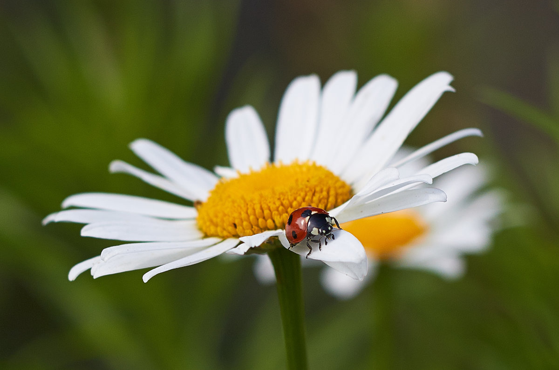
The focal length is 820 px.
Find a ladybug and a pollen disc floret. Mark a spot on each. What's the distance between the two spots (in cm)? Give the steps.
Ladybug: at (310, 227), depth ≈ 8.3 cm
Pollen disc floret: at (268, 198), depth ≈ 9.5 cm
Offset in the image plane ≈ 0.5 cm
Depth offset = 9.5 - 8.3 = 1.2 cm
Distance = √(offset in the image plane² + depth offset²) = √(0.5² + 1.2²) = 1.3 cm
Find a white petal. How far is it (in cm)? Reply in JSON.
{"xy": [130, 205], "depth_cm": 10.5}
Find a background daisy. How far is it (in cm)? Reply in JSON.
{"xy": [428, 232], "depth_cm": 15.8}
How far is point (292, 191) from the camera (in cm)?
9.5
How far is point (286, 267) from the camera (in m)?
0.089
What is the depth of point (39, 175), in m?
0.164
